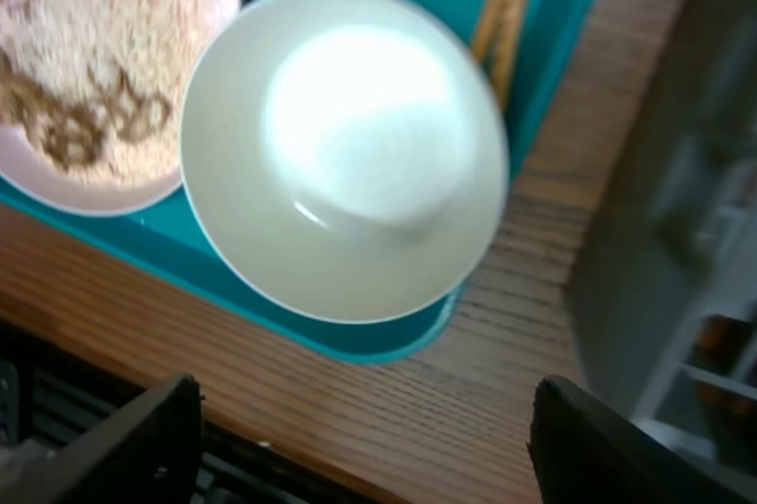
Input: Can you tell me the distance from the gripper's fingers to the white bowl @ (342, 140)? Give it in millimeters. Digits only.
Output: 135
